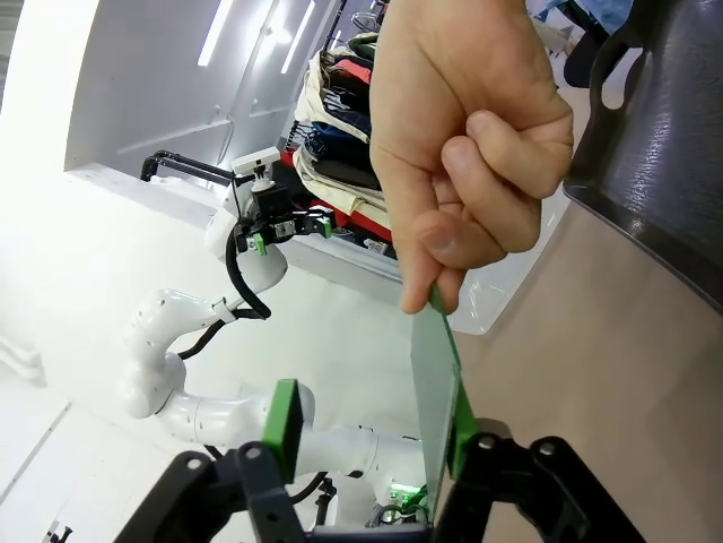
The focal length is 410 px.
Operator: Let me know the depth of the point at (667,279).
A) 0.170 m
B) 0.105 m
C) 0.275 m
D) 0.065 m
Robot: C) 0.275 m
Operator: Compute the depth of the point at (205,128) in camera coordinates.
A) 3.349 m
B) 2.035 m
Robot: A) 3.349 m
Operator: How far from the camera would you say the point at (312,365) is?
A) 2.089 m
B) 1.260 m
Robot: A) 2.089 m
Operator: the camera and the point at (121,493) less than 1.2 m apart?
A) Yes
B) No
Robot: B) No
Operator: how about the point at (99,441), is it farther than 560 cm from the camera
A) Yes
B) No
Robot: B) No
